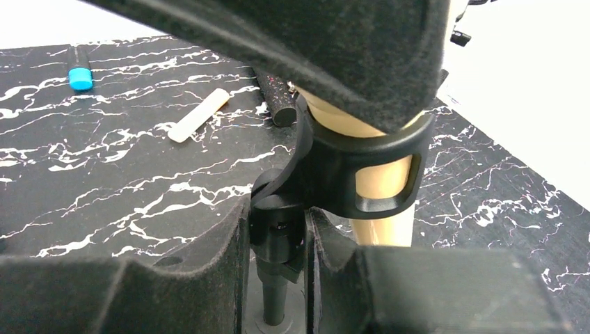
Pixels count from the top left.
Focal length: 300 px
[request] Is the surface at column 17, row 53 nearer to the camera than the surface at column 79, row 244, or the other way round?
A: the surface at column 17, row 53 B: the surface at column 79, row 244
[reply] B
[request] Is the surface at column 240, row 202 nearer to the camera than the surface at column 261, row 83, or the other way round?
A: the surface at column 240, row 202 B: the surface at column 261, row 83
[reply] A
[request] Is the surface at column 177, row 191 nearer to the camera than the surface at column 439, row 195, or the other way round?
A: the surface at column 439, row 195 B: the surface at column 177, row 191
[reply] B
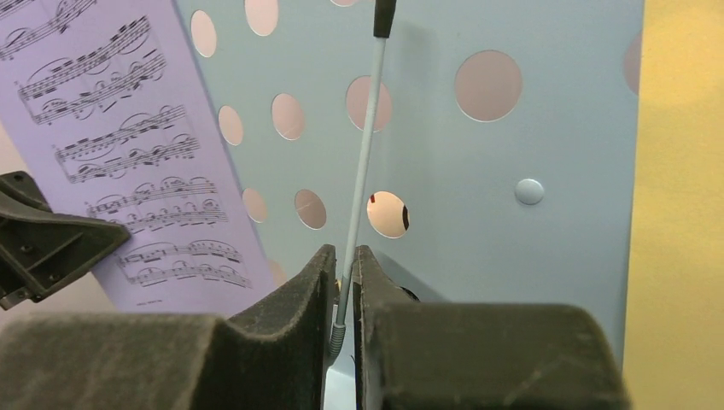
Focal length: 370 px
[request] Is the surface at column 478, row 62 nearer to the camera than the surface at column 470, row 327, or the other way round?
A: the surface at column 470, row 327 B: the surface at column 478, row 62
[reply] A
[request] Is the surface at column 332, row 166 nearer to the camera than the surface at column 642, row 248, or the other way round?
A: the surface at column 642, row 248 B: the surface at column 332, row 166
[reply] A
[request] Is the surface at column 692, row 275 nearer to the camera than the surface at column 197, row 23, or the other way round?
A: the surface at column 197, row 23 B: the surface at column 692, row 275
[reply] B
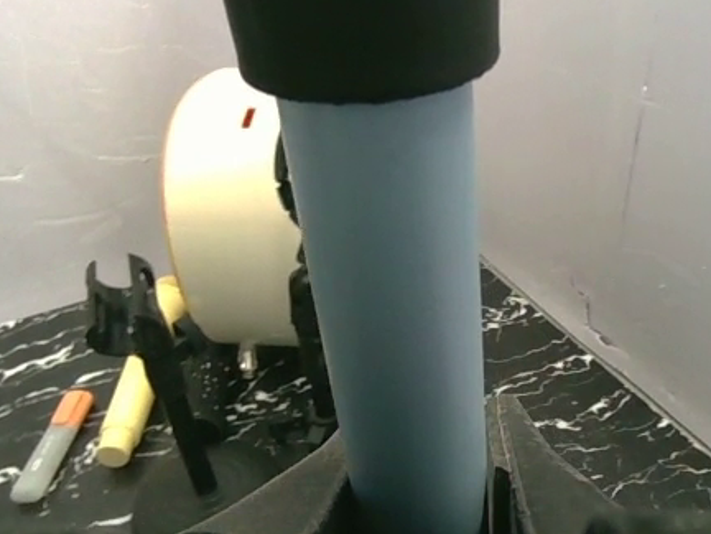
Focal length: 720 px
[request] Is the surface at column 435, row 442 nearer to the camera than the surface at column 578, row 353, or the other way round?
A: the surface at column 578, row 353 B: the surface at column 435, row 442
[reply] B
[request] Is the surface at column 198, row 465 nearer to the camera than the surface at column 606, row 368, or the other way round?
A: the surface at column 606, row 368 B: the surface at column 198, row 465
[reply] B
[request] Is the surface at column 649, row 241 nearer to the camera than the surface at column 9, row 162, or the other way round?
A: the surface at column 649, row 241 B: the surface at column 9, row 162
[reply] A
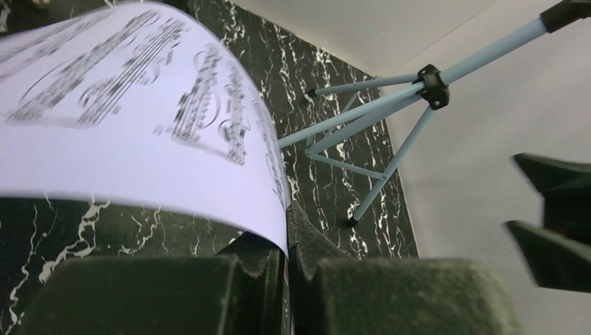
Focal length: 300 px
[request] Is the surface at column 561, row 285 nearer to the camera than the surface at column 346, row 250, or the other way round?
A: the surface at column 346, row 250 B: the surface at column 561, row 285
[reply] B
[request] Is the surface at column 552, row 266 nearer to the camera than the surface at column 412, row 172, or the other way round?
A: the surface at column 412, row 172 B: the surface at column 552, row 266
[reply] B
[request] Is the surface at column 303, row 256 nearer to the camera than the surface at column 346, row 49, or the other way round?
A: the surface at column 303, row 256 B: the surface at column 346, row 49
[reply] A
